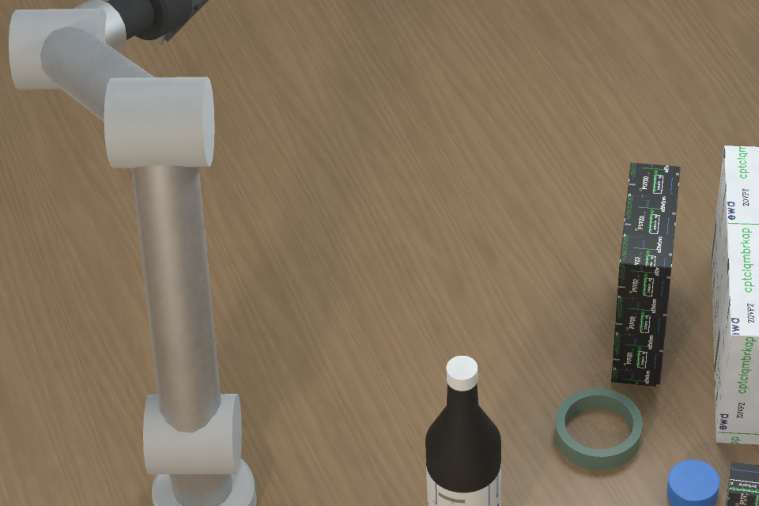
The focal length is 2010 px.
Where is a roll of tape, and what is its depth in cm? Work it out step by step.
Pixel: (604, 402)
Edges: (555, 428), (642, 428)
Size in the image = 642 - 555 = 87 px
Physical size ≈ 9.6 cm
Distance from the camera = focal length * physical size / size in the image = 2010 * 9.6 / 87 = 221.8 cm
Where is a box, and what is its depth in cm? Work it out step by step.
Pixel: (645, 273)
Edges: (633, 383), (655, 164)
Size in the image = sqrt((655 - 633)^2 + (383 - 164)^2) = 220 px
Physical size ≈ 25.1 cm
Distance from the camera = focal length * physical size / size in the image = 2010 * 25.1 / 220 = 229.3 cm
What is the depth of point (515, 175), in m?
2.52
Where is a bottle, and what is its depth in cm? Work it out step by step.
Pixel: (463, 445)
Edges: (428, 430), (498, 430)
Size in the image = 498 - 428 = 70 px
Physical size ≈ 7.0 cm
Distance from the camera = focal length * physical size / size in the image = 2010 * 7.0 / 70 = 201.0 cm
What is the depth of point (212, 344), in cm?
202.4
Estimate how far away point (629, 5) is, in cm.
273.1
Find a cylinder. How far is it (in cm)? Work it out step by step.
Pixel: (692, 484)
Edges: (667, 482), (719, 482)
Size in the image = 719 - 667 = 52 px
Physical size ≈ 5.5 cm
Distance from the camera = focal length * physical size / size in the image = 2010 * 5.5 / 52 = 212.6 cm
